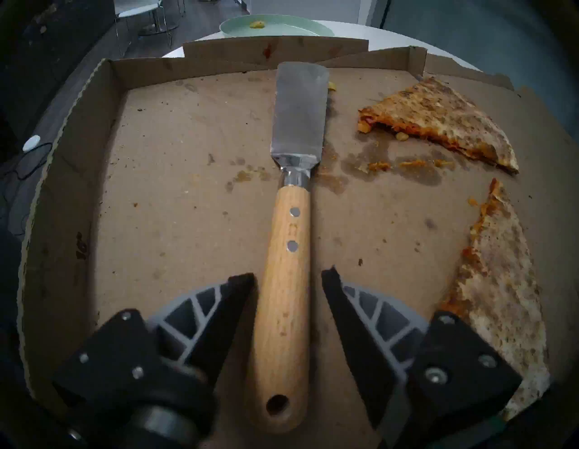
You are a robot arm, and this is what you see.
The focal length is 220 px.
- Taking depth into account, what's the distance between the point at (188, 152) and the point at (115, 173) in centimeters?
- 5.9 cm
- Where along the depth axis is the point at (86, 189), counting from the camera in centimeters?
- 13.2 cm
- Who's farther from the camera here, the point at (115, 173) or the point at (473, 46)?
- the point at (473, 46)
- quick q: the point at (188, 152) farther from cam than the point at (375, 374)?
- yes
